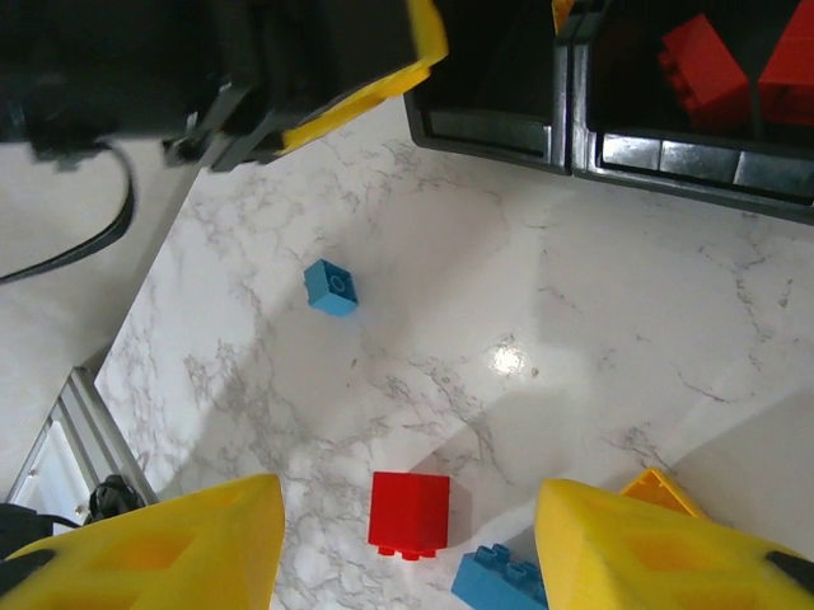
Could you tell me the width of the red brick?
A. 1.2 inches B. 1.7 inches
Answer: B
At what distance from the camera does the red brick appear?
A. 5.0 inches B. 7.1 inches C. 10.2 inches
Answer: C
